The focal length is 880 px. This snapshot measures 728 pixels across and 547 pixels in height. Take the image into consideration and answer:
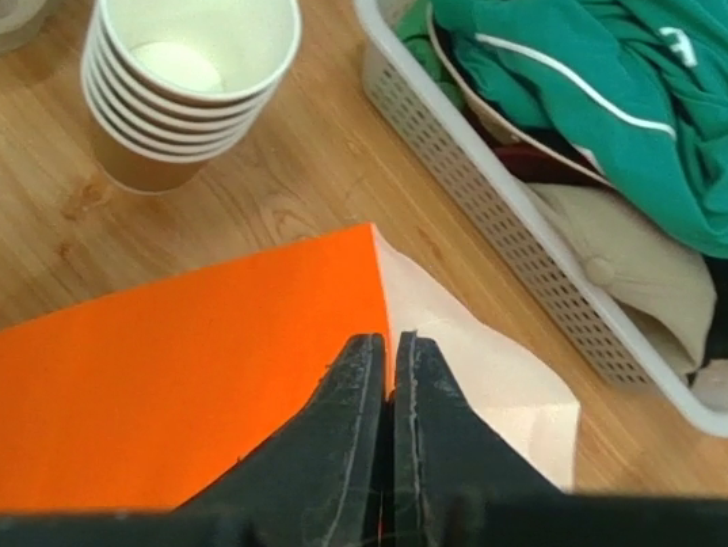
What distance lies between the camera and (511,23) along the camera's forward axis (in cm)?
46.0

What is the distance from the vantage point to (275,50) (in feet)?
1.34

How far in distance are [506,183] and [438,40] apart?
97mm

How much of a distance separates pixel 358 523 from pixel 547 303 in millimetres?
510

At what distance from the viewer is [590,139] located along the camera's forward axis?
1.490 feet

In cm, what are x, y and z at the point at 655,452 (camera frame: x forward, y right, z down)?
(59.8, 20.1, 12.3)

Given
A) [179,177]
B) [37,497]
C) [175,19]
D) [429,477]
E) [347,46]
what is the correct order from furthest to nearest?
1. [347,46]
2. [179,177]
3. [175,19]
4. [37,497]
5. [429,477]

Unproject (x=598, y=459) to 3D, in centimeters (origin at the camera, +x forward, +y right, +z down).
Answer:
(58.0, 15.6, 12.3)

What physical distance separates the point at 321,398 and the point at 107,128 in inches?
13.50

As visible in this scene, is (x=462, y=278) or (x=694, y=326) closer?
(x=694, y=326)

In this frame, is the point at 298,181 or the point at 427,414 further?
the point at 298,181

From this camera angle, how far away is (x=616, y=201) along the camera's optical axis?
0.48 metres

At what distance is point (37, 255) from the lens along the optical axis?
48.3cm

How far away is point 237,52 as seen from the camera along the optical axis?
17.66 inches

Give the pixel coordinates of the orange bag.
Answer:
(140, 401)

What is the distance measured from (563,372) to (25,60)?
1.276 feet

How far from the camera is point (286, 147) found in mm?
555

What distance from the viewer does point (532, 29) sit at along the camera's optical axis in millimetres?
457
